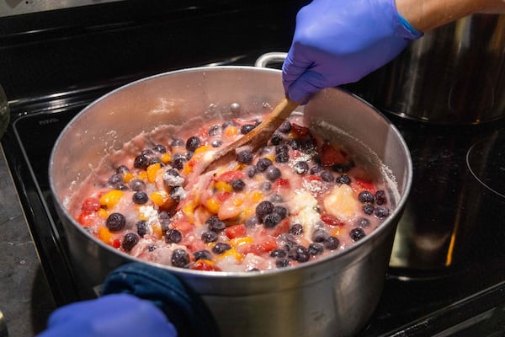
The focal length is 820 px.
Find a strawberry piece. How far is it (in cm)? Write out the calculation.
Location: (204, 266)
Edges: (193, 264), (220, 268)
Size in pixels = √((220 - 193)² + (268 - 264)²) = 27 px
True size ≈ 2.5 cm
Distance from the camera = focal length · true size / size in pixels = 820 · 2.5 / 27 = 75.9 cm
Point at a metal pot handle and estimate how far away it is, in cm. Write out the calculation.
Location: (270, 59)
Edges: (254, 63), (287, 53)
Size in pixels = √((287 - 254)² + (63 - 53)²) = 34 px
True size ≈ 3.9 cm
Distance from the camera = focal length · true size / size in pixels = 820 · 3.9 / 34 = 94.1 cm
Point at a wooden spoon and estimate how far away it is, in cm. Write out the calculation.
Location: (253, 135)
Edges: (202, 172), (300, 102)
Size in pixels = √((300 - 202)² + (172 - 102)²) = 120 px
True size ≈ 13.2 cm
Distance from the camera = focal length · true size / size in pixels = 820 · 13.2 / 120 = 90.2 cm
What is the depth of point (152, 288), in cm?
64.6
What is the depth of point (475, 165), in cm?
95.8
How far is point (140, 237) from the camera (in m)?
0.82
